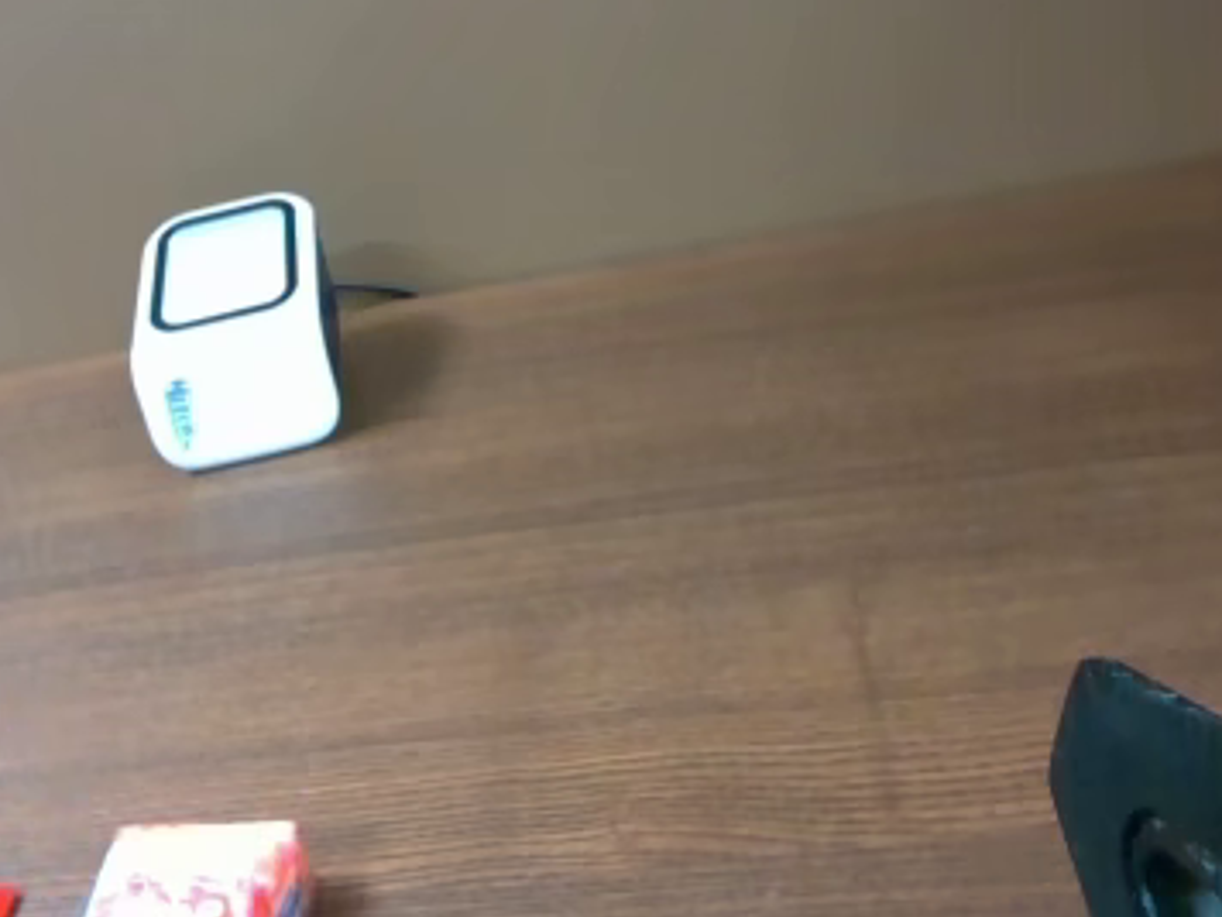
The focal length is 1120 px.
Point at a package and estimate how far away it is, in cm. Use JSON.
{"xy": [204, 874], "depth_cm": 26.3}
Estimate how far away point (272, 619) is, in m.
0.412
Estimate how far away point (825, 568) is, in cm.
37.4
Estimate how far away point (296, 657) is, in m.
0.389
